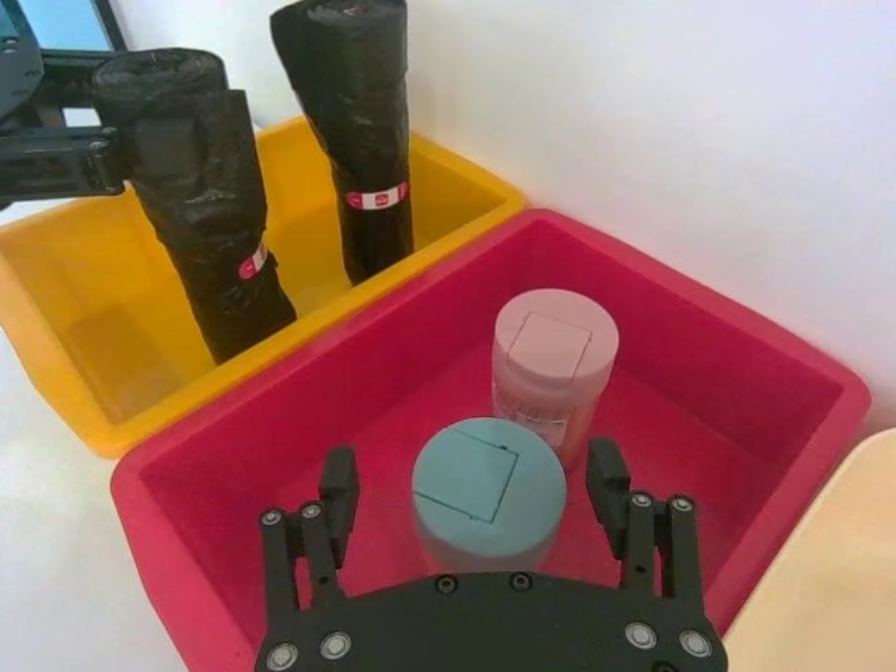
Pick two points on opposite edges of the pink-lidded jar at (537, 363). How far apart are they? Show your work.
True size ≈ 4.7 cm
Endpoints: (492, 344), (602, 391)
Apparent size = √((602 − 492)² + (391 − 344)²) = 120 px
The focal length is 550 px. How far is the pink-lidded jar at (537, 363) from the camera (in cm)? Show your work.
Depth = focal length × true size ÷ apparent size = 550 × 4.7 ÷ 120 = 21.5 cm
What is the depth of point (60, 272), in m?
0.308
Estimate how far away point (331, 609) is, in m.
0.106
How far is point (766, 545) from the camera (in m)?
0.171
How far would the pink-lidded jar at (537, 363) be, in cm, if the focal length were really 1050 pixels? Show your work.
Depth = focal length × true size ÷ apparent size = 1050 × 4.7 ÷ 120 = 41.1 cm
